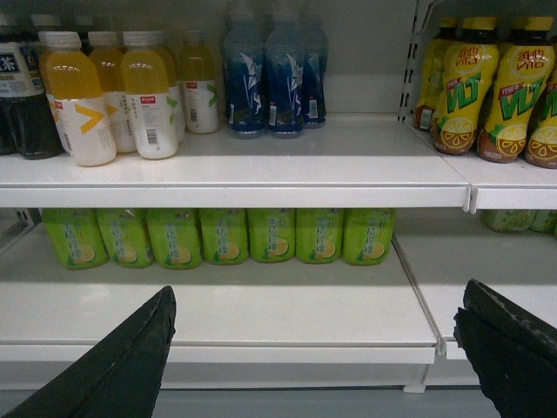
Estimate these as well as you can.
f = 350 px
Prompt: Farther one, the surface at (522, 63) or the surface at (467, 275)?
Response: The surface at (467, 275).

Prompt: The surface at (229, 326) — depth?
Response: 24.0 inches.

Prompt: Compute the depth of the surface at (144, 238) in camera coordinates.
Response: 27.6 inches.

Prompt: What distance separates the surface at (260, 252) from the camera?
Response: 28.9 inches.

